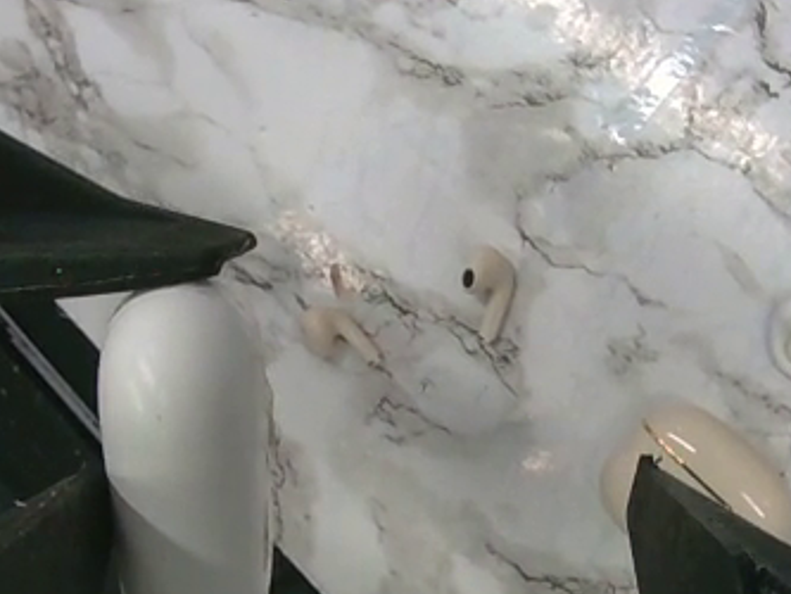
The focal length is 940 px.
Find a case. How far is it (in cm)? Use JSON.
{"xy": [188, 471], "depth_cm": 14.1}
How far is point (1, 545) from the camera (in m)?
0.111
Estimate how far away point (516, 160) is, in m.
0.309
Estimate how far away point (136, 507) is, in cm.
14.3
